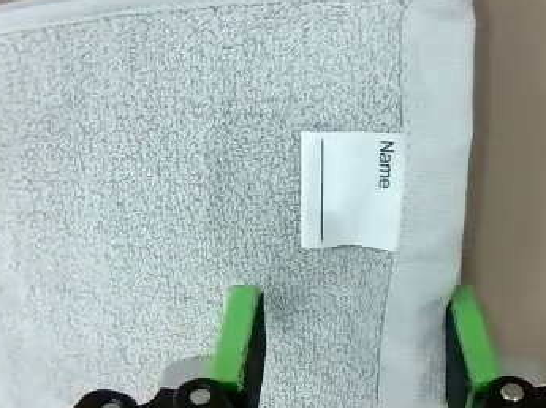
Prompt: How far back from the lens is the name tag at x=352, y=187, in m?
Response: 0.147 metres

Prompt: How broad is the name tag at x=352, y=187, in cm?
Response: 2.6 centimetres

